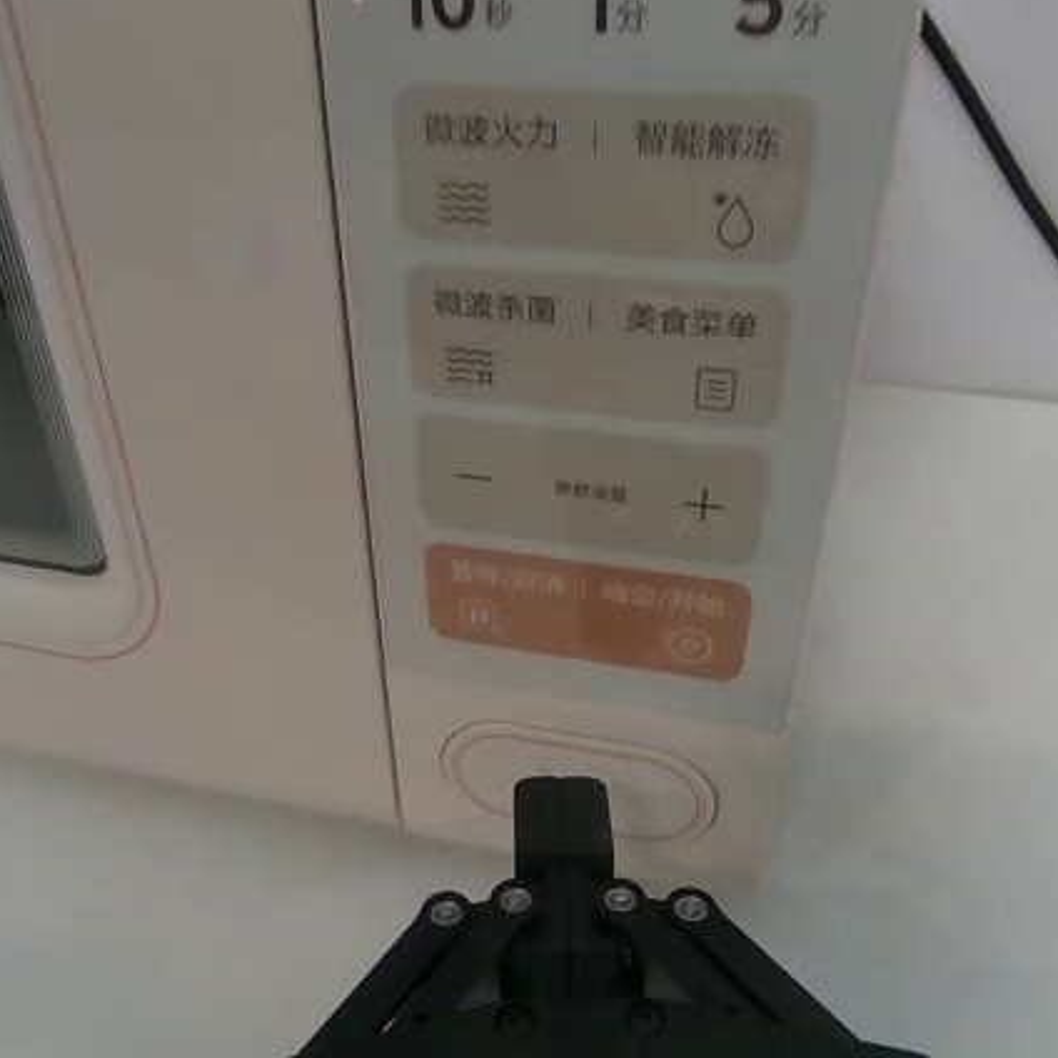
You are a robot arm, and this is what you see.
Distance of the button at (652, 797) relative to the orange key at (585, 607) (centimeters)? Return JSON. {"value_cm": 4.9}
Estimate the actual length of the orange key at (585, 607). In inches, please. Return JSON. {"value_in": 2.3}
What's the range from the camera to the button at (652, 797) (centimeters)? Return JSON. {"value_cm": 19.8}
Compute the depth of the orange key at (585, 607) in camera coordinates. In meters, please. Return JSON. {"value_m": 0.176}
